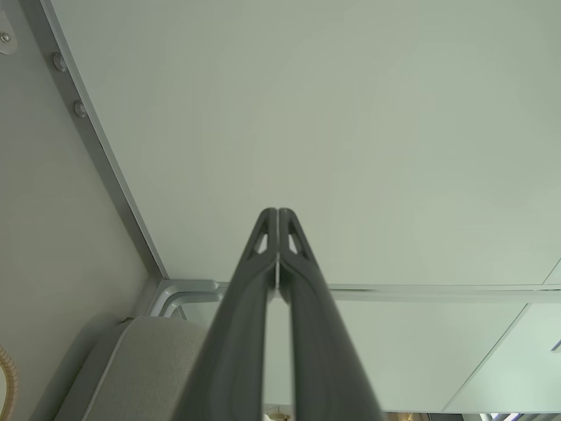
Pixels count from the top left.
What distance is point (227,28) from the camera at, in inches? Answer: Point (227,28) sits about 18.5 inches away.
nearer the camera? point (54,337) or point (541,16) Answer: Point (541,16) sits closer.
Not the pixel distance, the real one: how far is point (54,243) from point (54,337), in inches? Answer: I'd say 7.7 inches.
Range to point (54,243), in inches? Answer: Looks like 22.6 inches.
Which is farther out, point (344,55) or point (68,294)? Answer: Point (68,294) lies farther out.
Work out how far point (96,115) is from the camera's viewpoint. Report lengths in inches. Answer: 22.9 inches from the camera.
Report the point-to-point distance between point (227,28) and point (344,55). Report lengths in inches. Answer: ~8.1 inches
